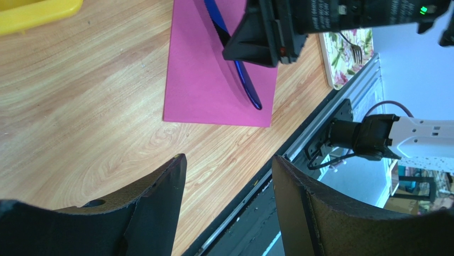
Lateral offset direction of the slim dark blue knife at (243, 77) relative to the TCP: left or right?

right

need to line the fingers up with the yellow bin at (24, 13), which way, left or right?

left

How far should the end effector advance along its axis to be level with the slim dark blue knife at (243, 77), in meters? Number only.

0.196

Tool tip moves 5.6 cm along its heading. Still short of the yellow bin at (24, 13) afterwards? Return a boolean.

True

